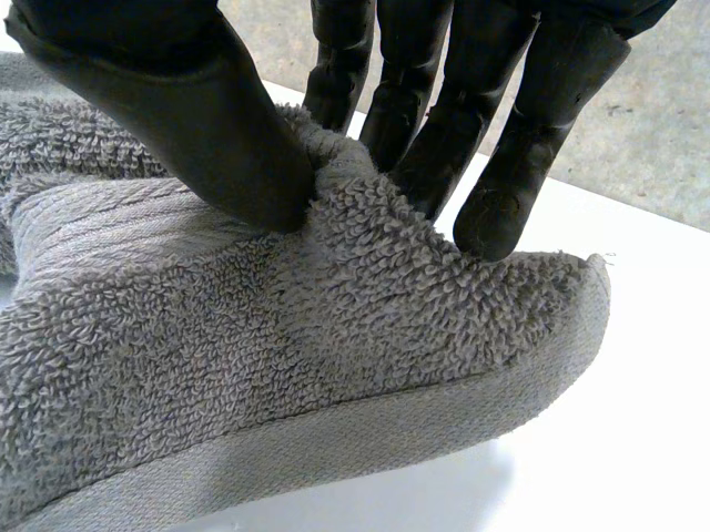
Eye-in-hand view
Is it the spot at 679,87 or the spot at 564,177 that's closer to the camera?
The spot at 679,87.

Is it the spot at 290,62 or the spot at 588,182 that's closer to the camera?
The spot at 588,182.

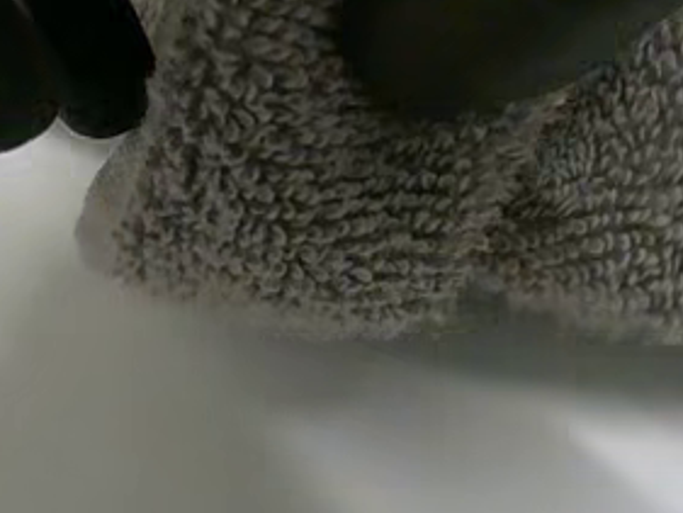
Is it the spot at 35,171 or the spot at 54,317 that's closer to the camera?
The spot at 54,317.

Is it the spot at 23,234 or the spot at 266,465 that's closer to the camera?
The spot at 266,465.

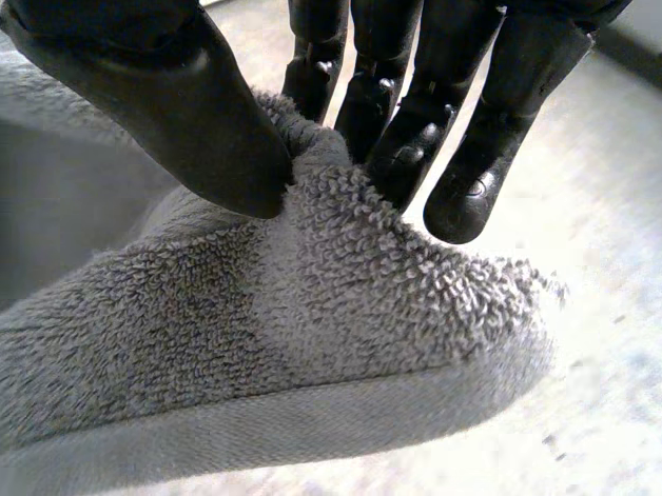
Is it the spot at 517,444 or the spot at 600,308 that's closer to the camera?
The spot at 517,444.

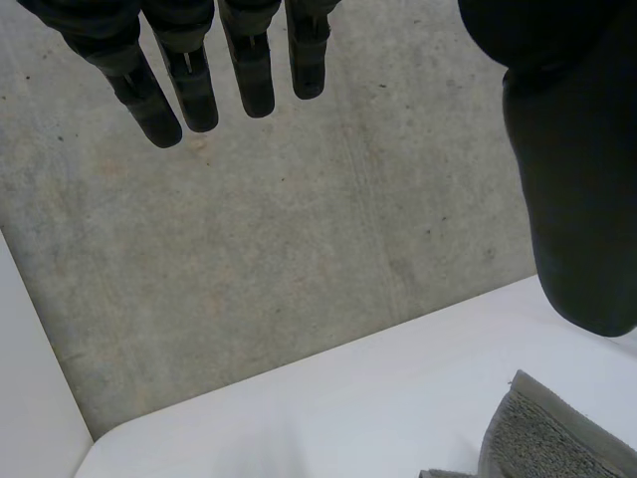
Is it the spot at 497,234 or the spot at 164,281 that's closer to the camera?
The spot at 164,281.

